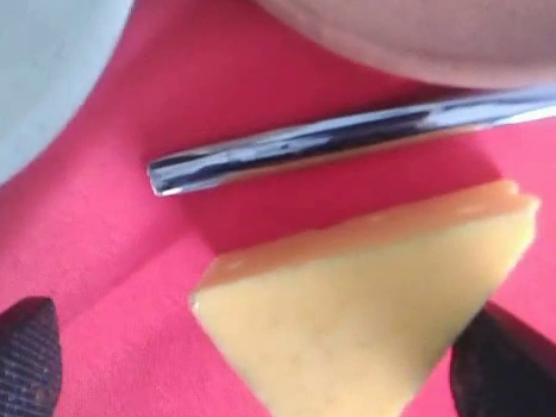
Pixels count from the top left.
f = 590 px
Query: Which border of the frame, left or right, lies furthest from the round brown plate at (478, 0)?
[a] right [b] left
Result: b
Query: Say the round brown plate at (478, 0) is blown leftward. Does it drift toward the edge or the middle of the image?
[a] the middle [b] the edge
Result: a
